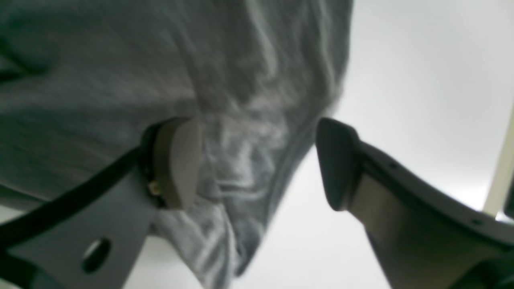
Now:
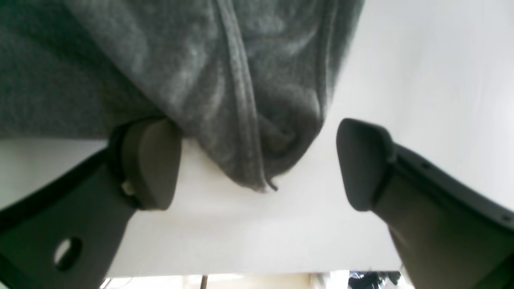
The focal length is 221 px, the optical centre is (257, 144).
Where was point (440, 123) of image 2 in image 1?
[316, 229]
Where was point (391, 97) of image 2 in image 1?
[295, 213]
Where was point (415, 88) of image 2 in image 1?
[307, 210]
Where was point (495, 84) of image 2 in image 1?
[344, 214]
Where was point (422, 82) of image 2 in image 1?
[311, 208]
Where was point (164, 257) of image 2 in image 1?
out of view
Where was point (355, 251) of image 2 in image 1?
out of view
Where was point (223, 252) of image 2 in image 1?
out of view
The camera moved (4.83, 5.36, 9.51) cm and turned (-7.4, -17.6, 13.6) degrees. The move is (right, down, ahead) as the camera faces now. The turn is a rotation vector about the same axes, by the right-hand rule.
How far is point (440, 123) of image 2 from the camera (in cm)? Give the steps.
Same point in image 1: (316, 229)
Lens distortion: small
Without the rotation = (316, 229) rotated by (7.4, 17.6, -13.6) degrees = (412, 182)
Disparity in y = 182 - 123 = 59 px
Pixels from centre = 182 - 144 = 38 px
Depth = (focal length * move down - pixels from centre * move ahead) / disparity = (221 * 5.36 - 38 * 9.51) / 59 = (1184.56 - 361.38) / 59 = 823.18 / 59 = 14.0 cm
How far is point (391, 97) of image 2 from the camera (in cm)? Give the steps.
Same point in image 1: (295, 213)
Lens distortion: small
Without the rotation = (295, 213) rotated by (7.4, 17.6, -13.6) degrees = (382, 169)
Disparity in y = 169 - 97 = 72 px
Pixels from centre = 169 - 144 = 25 px
Depth = (focal length * move down - pixels from centre * move ahead) / disparity = (221 * 5.36 - 25 * 9.51) / 72 = (1184.56 - 237.75) / 72 = 946.81 / 72 = 13.2 cm
